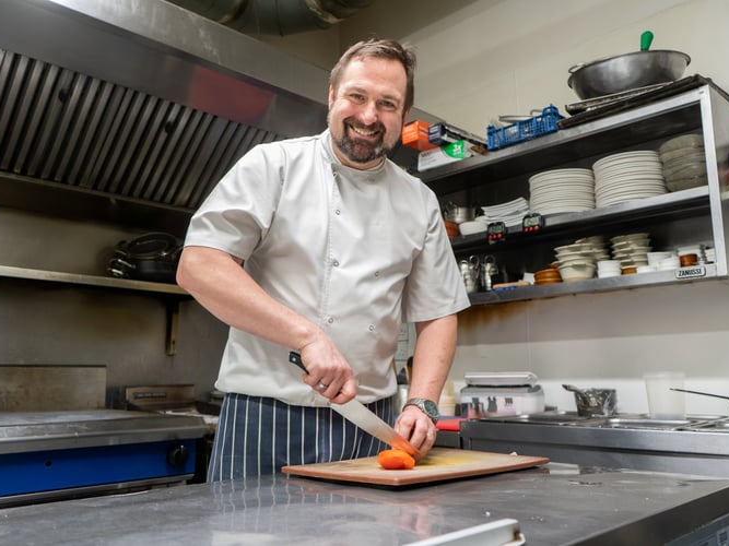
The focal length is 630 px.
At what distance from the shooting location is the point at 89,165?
2687 mm

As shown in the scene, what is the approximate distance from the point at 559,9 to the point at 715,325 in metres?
1.63

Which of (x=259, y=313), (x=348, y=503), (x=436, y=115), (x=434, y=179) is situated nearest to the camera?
(x=348, y=503)

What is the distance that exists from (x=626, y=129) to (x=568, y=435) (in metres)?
1.15

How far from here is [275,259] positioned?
141cm

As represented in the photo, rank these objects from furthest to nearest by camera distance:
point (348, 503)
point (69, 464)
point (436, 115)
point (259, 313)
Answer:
point (436, 115) → point (69, 464) → point (259, 313) → point (348, 503)

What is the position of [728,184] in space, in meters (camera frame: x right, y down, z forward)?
(1.18, -0.29, 2.06)

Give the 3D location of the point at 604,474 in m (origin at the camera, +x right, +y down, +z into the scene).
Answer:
(0.44, 0.37, 1.16)

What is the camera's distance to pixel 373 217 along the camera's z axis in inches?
59.1

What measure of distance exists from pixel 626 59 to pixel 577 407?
131cm

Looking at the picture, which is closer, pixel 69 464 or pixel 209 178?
pixel 69 464

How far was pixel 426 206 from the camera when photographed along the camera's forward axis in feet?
5.38

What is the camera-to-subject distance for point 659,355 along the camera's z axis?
2429mm

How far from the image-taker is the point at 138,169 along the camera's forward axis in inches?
111

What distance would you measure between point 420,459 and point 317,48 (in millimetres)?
3485

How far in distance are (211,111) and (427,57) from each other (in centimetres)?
154

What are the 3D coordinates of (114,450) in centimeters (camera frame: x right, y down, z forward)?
(-84, 59, 213)

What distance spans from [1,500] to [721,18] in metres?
2.98

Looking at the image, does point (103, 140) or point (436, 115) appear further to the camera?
point (436, 115)

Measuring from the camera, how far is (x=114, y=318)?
295cm

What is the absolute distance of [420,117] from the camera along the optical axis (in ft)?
9.87

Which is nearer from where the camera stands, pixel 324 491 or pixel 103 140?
pixel 324 491

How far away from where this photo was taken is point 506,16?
10.6 feet
